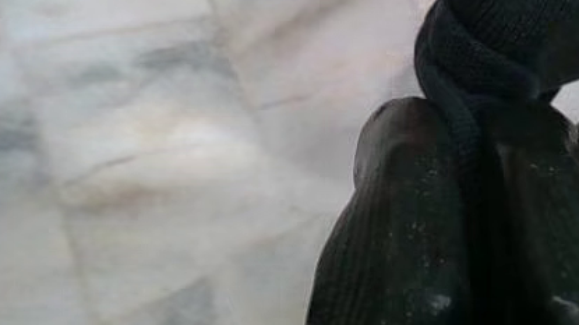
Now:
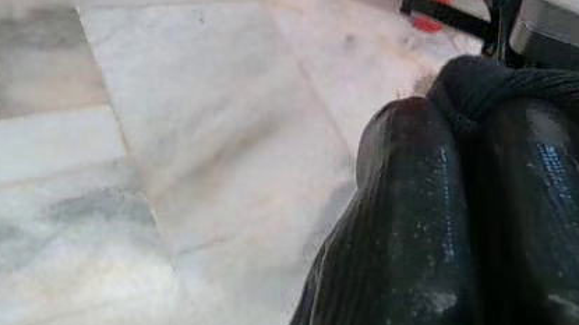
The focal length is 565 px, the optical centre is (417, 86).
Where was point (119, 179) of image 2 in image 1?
[205, 34]
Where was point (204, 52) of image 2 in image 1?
out of view
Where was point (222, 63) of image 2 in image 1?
out of view
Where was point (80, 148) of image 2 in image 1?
[169, 3]
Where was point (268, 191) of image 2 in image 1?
[344, 57]
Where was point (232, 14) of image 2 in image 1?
out of view
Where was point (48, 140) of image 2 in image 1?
out of view
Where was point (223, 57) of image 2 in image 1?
out of view
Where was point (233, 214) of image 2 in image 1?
[310, 75]
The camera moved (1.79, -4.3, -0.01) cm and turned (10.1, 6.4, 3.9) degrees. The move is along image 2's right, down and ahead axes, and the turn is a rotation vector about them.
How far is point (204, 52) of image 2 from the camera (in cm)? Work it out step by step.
Match in image 1: out of view, so can't triangulate
Estimated depth ≈ 103.3 cm
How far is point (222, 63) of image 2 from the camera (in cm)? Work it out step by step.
Match in image 1: out of view, so can't triangulate
Estimated depth ≈ 102.8 cm
